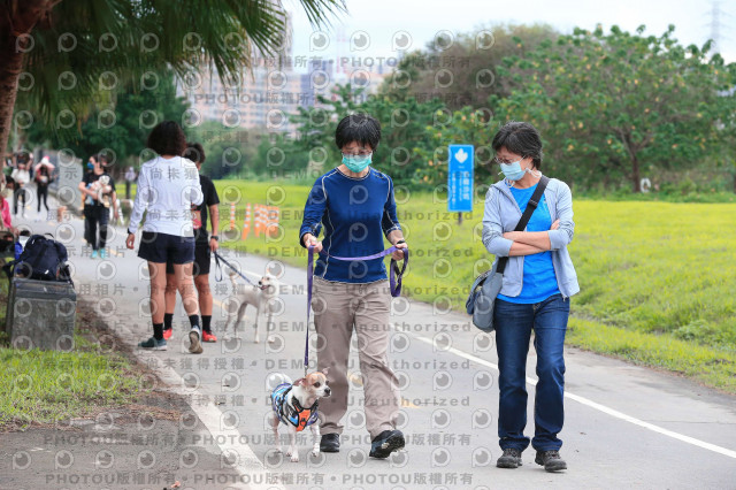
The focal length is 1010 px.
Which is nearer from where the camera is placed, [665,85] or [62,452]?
[62,452]

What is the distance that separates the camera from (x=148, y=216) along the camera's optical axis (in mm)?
9695

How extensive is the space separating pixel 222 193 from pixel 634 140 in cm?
1919

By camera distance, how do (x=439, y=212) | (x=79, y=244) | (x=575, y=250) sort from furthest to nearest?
(x=439, y=212) → (x=79, y=244) → (x=575, y=250)

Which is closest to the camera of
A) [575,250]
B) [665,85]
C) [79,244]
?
[575,250]

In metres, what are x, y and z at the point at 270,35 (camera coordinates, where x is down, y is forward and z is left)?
(-2.39, 11.55, 1.11)

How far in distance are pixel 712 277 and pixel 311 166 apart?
33.7 metres

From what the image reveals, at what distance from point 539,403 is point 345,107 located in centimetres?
3514

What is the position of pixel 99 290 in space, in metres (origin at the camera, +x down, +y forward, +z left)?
(0.70, 15.52, 4.12)

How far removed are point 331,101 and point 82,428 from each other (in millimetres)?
34517

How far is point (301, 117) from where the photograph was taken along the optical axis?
40.4 metres

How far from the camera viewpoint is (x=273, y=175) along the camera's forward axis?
40344 mm

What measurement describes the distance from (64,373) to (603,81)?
3128 centimetres

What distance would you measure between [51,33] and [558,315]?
857 cm

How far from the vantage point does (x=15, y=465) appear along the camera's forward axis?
566 cm

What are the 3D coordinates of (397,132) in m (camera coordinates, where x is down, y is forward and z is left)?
(-4.47, 40.34, -1.17)

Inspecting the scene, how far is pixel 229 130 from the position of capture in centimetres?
2320

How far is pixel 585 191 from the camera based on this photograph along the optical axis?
126 ft

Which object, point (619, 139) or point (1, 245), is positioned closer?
point (1, 245)

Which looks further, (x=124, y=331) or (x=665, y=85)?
(x=665, y=85)

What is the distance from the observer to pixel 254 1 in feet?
35.8

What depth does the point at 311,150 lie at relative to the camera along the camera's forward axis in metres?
39.8

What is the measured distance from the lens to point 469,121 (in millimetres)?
34406
